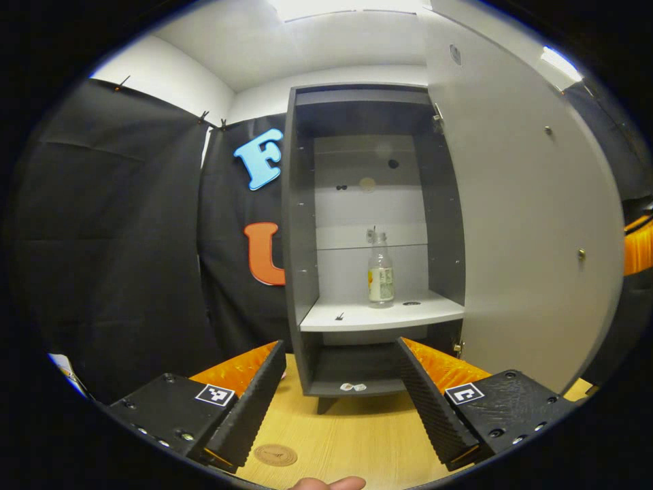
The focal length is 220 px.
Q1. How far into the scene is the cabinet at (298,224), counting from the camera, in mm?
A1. 473 millimeters

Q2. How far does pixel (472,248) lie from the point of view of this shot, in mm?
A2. 360 millimeters

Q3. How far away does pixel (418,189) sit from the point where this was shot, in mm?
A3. 650 millimeters

